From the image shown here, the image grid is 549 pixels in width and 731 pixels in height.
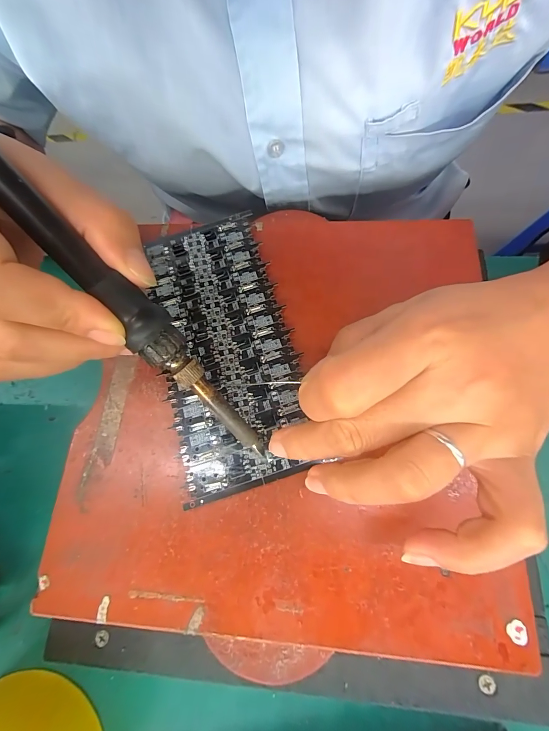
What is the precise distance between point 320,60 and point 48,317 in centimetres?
18.7

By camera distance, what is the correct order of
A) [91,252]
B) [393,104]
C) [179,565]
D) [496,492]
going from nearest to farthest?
1. [496,492]
2. [91,252]
3. [179,565]
4. [393,104]

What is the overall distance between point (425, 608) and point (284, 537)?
67mm

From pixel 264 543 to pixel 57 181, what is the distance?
0.598ft

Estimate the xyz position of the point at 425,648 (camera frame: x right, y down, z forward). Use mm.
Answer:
(64, 121, 137)

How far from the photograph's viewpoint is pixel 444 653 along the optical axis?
13.6 centimetres

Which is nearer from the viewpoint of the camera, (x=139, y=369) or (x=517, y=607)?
(x=517, y=607)

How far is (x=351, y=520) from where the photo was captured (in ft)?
0.51

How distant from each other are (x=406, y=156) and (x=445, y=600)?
0.25m

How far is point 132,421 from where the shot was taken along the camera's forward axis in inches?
7.13

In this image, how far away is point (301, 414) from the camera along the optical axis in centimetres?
17.0

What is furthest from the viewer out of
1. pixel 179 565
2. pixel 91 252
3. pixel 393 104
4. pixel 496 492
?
pixel 393 104

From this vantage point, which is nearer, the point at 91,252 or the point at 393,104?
the point at 91,252

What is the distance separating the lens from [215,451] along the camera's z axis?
0.17 m

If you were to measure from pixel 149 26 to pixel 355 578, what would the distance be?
0.29 meters

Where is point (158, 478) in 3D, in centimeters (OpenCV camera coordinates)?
(-6.1, 6.0, 16.9)

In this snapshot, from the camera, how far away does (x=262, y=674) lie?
0.15 meters

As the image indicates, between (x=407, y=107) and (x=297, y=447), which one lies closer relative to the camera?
(x=297, y=447)

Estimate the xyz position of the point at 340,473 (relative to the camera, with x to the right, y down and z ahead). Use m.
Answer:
(0.025, 0.041, 0.122)

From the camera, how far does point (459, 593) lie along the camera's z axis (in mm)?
143

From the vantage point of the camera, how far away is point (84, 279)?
12.7 cm

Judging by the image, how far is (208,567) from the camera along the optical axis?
0.508 feet

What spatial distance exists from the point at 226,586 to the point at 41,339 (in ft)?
0.44
